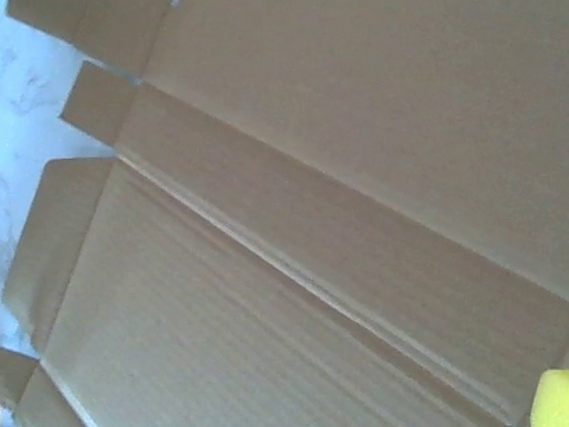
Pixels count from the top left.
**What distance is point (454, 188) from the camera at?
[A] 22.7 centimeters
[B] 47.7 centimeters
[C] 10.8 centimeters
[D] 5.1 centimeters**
A

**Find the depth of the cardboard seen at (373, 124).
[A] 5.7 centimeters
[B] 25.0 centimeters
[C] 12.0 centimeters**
B

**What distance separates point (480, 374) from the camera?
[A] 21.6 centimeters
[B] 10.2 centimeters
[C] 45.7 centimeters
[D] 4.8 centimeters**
A

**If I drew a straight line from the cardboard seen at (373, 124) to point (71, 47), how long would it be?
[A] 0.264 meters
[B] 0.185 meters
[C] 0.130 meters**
A

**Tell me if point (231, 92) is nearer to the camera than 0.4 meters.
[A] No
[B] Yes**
B

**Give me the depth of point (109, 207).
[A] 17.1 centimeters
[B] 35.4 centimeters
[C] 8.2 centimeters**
B

